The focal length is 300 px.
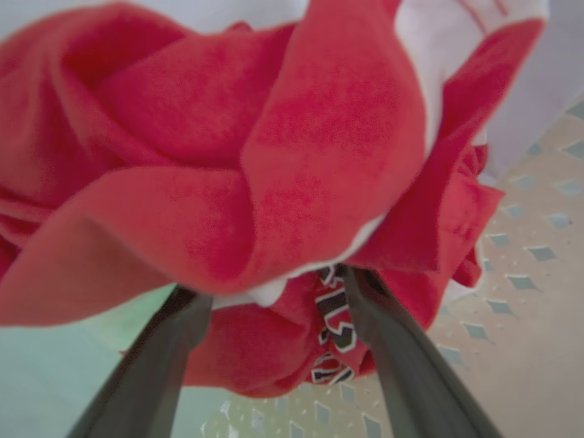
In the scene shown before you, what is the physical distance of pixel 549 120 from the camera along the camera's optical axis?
269 mm

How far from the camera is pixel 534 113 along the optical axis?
26.1cm

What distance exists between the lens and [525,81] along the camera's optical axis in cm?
24.7

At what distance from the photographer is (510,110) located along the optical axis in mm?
248

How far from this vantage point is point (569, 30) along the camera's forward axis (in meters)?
0.254

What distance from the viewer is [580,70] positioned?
269 millimetres

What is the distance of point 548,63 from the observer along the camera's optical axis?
254 millimetres

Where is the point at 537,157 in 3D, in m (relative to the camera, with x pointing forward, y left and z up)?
(0.272, -0.218, 0.055)

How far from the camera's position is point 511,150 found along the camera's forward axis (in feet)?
0.851

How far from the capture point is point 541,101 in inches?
10.29

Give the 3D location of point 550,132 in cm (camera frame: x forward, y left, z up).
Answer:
(27.3, -23.1, 7.7)
